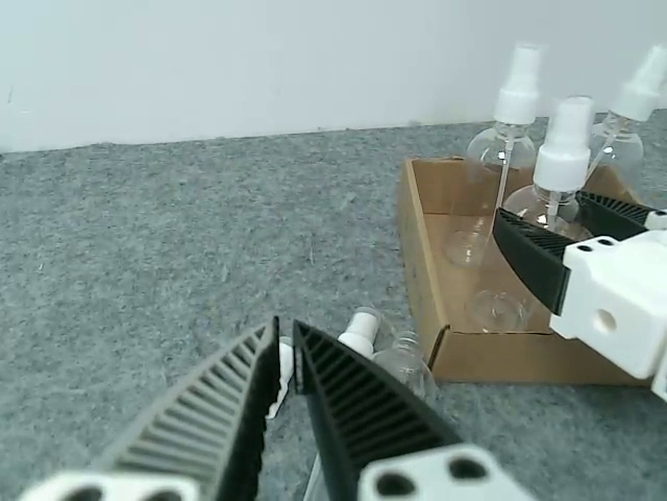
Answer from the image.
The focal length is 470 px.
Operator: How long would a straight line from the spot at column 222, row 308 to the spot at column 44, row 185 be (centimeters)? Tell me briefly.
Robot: I'd say 21.7 cm.
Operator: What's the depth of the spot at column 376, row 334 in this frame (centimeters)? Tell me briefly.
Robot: Approximately 29.5 cm.
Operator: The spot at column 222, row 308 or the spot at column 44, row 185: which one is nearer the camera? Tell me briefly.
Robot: The spot at column 222, row 308.
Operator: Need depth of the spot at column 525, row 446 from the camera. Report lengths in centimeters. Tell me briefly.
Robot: 24.8 cm.
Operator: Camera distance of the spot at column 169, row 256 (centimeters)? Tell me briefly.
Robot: It's 34.3 cm away.
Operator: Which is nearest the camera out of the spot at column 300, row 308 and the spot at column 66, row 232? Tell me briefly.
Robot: The spot at column 300, row 308 is closer to the camera.
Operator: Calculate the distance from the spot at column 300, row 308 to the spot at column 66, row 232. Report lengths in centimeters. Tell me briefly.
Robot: About 19.4 cm.
